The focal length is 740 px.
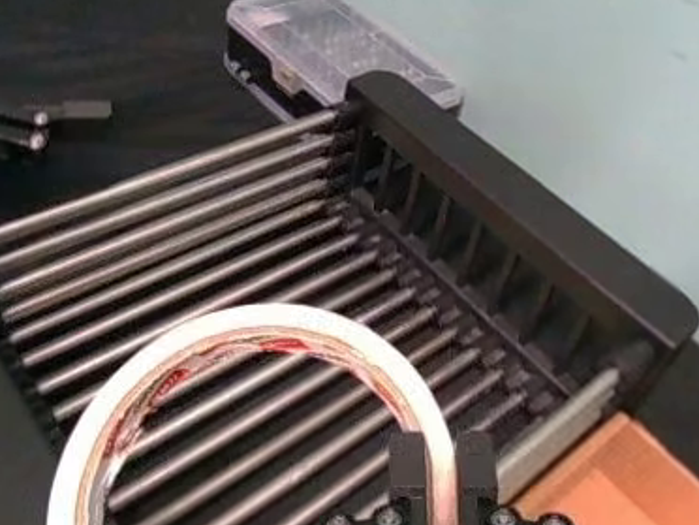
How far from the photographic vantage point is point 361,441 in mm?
335

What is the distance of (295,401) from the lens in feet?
1.130

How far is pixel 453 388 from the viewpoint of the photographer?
0.369m

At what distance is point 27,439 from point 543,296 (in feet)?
0.712

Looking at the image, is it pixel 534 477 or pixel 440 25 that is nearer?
pixel 534 477

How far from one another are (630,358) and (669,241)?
14.0cm

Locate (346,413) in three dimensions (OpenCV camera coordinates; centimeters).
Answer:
(-0.1, 6.9, 34.6)

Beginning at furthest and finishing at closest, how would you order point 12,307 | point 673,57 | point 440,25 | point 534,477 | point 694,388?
point 440,25
point 694,388
point 673,57
point 12,307
point 534,477

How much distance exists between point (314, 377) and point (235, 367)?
3.7 cm

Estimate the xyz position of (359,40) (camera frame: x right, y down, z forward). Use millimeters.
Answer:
(7, -153, 503)

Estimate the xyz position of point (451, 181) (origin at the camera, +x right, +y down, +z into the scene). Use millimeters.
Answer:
(50, -39, 357)

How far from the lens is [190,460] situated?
315 mm

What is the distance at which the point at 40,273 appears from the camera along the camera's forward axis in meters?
0.332

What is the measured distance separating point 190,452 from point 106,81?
301 mm

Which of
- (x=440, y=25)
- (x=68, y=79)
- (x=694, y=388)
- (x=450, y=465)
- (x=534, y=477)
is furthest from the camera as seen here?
(x=68, y=79)

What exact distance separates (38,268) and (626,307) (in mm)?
252

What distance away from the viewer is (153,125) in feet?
1.602

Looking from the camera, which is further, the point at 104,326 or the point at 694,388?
the point at 694,388

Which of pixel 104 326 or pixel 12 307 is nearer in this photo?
pixel 12 307

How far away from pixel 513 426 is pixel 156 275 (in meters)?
0.192

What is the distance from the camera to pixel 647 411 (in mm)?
375

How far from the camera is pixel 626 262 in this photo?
31.9cm

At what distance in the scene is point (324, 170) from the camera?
1.360 ft
